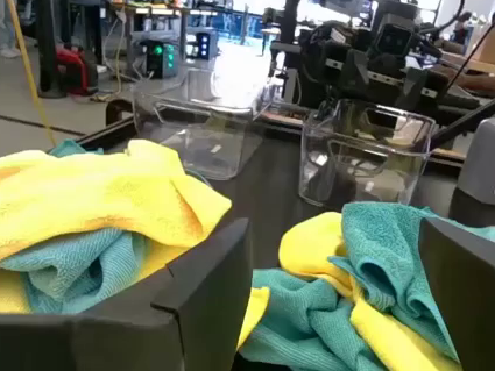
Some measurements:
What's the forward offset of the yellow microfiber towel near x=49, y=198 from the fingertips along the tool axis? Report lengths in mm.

approx. 135 mm

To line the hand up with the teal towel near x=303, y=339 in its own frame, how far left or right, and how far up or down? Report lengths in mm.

10 mm left; 152 mm down

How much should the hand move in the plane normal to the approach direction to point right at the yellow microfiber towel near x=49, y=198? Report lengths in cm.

18 cm left; 5 cm down

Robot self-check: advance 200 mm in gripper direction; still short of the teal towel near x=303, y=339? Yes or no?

no

